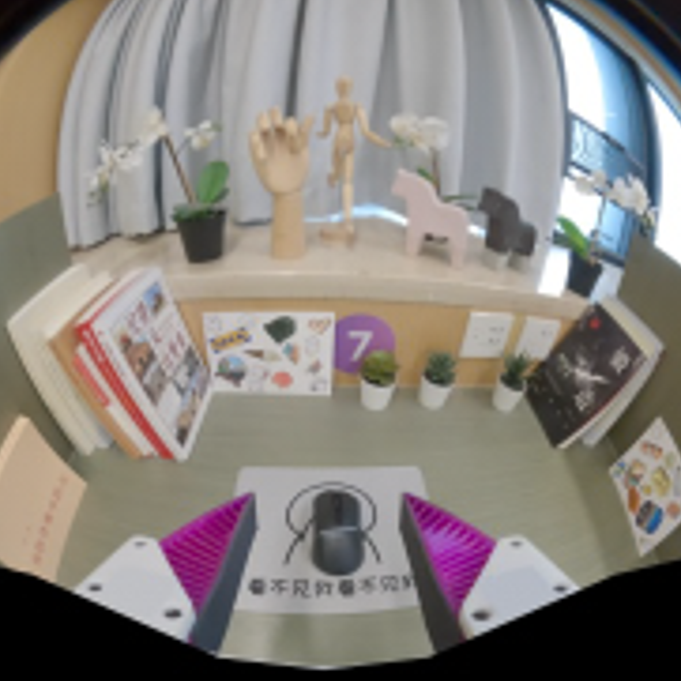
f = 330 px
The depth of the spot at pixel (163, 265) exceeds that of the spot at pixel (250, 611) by 24.5 centimetres.
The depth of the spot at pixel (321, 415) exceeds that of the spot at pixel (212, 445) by 7.1 centimetres.
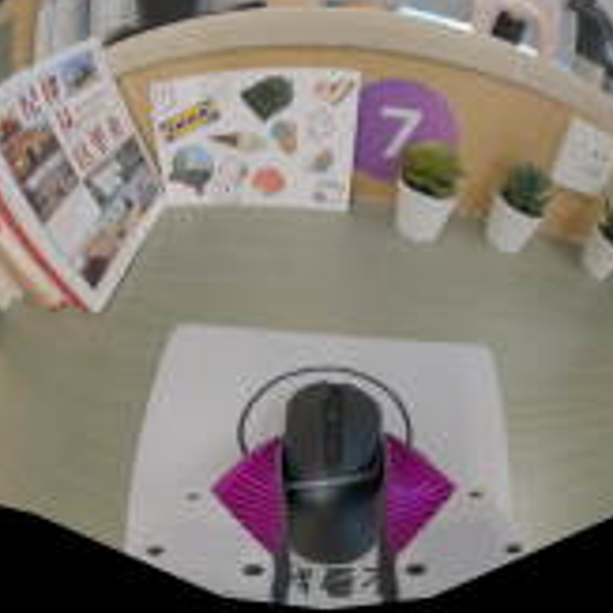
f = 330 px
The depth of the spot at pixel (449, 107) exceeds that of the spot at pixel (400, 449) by 11.1 centimetres.
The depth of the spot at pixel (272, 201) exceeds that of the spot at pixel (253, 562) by 26.9 centimetres.
